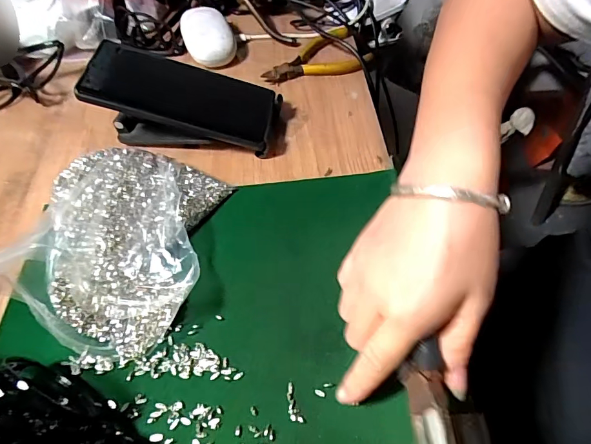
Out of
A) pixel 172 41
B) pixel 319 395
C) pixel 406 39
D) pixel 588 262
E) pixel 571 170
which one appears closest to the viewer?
pixel 319 395

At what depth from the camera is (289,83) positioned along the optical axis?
0.455m

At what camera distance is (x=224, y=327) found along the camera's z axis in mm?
292

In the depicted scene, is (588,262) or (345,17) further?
(345,17)

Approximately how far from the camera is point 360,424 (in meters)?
0.249

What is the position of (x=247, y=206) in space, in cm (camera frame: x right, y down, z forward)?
(-4.1, -1.3, 35.7)

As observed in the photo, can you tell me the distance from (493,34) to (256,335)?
0.794 feet

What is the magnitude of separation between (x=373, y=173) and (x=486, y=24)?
0.472ft

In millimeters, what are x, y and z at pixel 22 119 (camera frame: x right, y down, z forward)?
(-296, -112, 455)

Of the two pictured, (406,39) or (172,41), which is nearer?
(172,41)

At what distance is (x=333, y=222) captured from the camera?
13.36 inches

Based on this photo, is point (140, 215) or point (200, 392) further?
point (140, 215)

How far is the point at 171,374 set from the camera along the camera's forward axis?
0.902ft

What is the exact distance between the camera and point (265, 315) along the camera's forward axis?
0.976ft

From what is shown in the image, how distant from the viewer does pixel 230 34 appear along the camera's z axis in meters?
0.476

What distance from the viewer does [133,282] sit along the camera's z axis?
0.307 meters

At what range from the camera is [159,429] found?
25.6cm

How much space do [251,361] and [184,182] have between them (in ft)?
0.514

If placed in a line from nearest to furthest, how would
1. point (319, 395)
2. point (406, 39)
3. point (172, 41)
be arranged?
point (319, 395) → point (172, 41) → point (406, 39)

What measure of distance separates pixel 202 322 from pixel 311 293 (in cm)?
8.0

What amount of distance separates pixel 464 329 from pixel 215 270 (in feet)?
0.602

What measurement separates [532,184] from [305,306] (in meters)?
1.368

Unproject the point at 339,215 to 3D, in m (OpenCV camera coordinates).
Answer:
(0.036, -0.006, 0.343)
